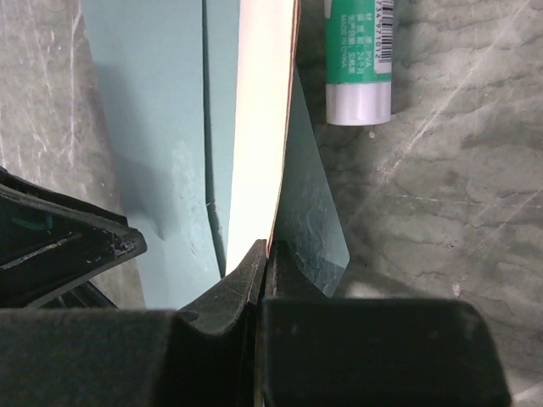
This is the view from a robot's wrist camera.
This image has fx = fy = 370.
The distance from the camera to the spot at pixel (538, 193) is 97 mm.
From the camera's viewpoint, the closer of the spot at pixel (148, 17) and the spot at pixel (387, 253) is the spot at pixel (387, 253).
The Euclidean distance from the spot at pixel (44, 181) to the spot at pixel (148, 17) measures 232 mm.
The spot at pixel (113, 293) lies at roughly 317 mm from the camera.
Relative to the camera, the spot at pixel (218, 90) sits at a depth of 160 mm.
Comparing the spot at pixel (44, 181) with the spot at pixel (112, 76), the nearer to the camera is the spot at pixel (112, 76).
